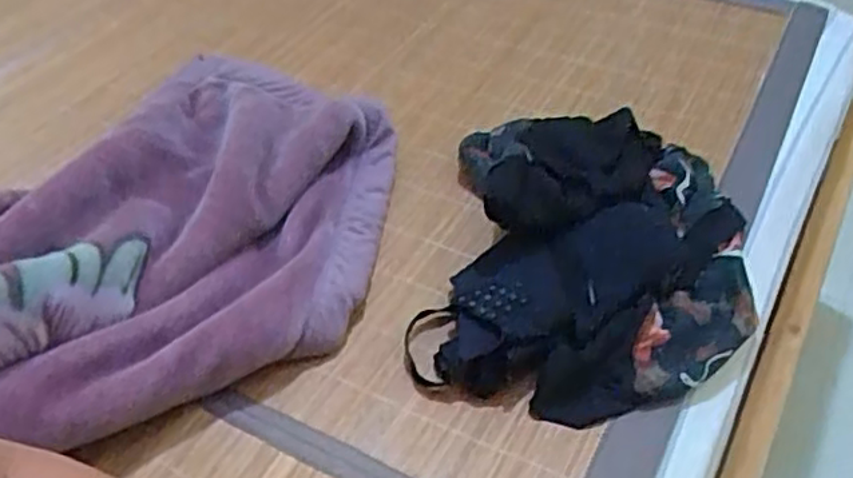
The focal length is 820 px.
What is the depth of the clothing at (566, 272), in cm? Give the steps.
Endpoints: (407, 325), (756, 325)
Real size ≈ 31.2 cm
Size in pixels = 756 − 407 = 349 px
Distance from the camera = focal length × real size ÷ size in pixels = 820 × 31.2 ÷ 349 = 73.3 cm
